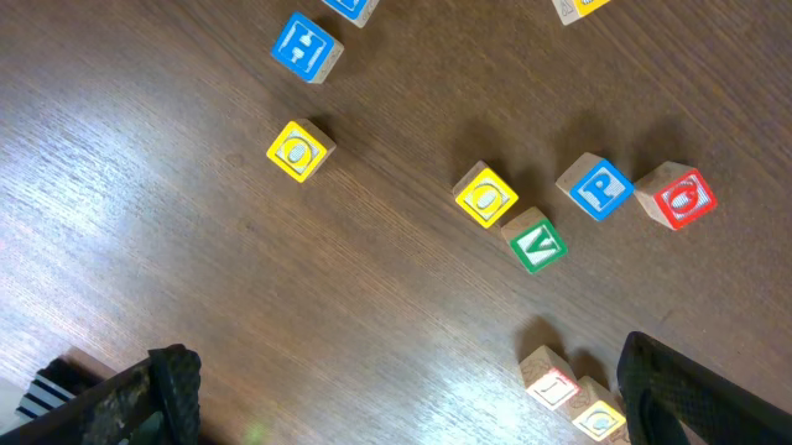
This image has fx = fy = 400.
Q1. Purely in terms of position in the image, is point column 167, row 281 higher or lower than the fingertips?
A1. higher

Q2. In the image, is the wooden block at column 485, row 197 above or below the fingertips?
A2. above

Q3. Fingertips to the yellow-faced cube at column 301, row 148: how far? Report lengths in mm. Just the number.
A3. 197

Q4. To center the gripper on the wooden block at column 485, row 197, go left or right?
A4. right

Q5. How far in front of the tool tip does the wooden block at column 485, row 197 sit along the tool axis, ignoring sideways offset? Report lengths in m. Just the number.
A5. 0.173

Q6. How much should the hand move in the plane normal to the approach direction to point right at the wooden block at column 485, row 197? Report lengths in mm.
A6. right: 59 and down: 28

